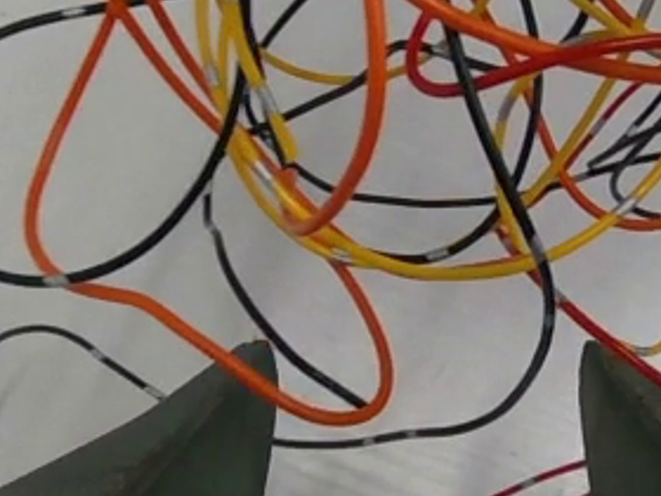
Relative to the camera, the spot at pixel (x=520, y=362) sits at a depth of 23 centimeters.
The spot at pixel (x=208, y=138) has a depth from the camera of 24 centimeters.
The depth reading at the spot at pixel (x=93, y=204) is 24 centimeters.
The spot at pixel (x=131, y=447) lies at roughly 10 centimeters from the camera.
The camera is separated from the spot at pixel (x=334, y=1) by 26 centimeters.
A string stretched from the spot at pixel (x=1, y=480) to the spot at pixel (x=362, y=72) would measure 13 centimeters.
